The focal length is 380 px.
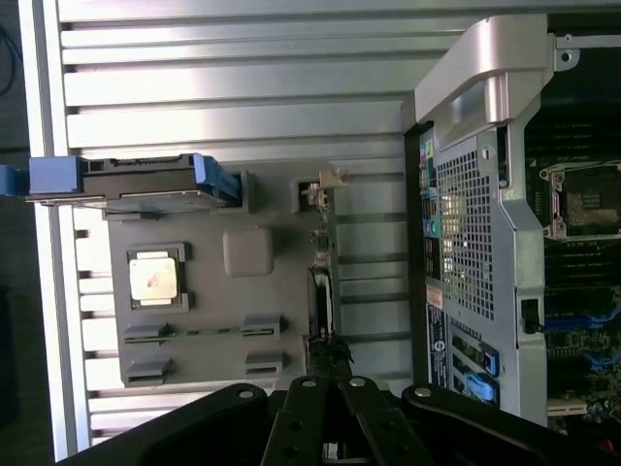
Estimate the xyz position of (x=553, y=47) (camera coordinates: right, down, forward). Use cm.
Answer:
(13.6, -10.6, 21.1)

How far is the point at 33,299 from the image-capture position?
1.242 metres

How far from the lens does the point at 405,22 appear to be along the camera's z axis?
372 mm

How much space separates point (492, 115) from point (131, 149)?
0.318 meters

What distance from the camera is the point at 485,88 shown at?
221mm

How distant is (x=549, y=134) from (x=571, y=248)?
0.363 ft

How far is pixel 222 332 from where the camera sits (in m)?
0.358

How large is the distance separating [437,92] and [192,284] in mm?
270

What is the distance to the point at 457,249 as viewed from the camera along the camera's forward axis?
29.0 centimetres

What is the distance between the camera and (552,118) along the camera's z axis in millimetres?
360

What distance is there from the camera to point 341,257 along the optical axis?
37.9cm

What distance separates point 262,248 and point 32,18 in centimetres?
34.9

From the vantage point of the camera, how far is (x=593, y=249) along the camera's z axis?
36.5 centimetres

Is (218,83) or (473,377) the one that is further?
(218,83)

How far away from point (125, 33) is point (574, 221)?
1.546 ft

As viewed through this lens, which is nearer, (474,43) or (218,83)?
(474,43)

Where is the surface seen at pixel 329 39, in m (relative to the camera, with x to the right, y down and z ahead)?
(0.019, -0.193, 0.371)

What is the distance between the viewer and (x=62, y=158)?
0.693ft

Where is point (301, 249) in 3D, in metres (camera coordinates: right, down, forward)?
(-0.008, 0.012, 0.372)

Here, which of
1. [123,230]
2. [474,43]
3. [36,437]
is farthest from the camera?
[36,437]

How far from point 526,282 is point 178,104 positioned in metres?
0.333

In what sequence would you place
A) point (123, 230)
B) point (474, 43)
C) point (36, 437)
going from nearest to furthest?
1. point (474, 43)
2. point (123, 230)
3. point (36, 437)

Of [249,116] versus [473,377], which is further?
[249,116]
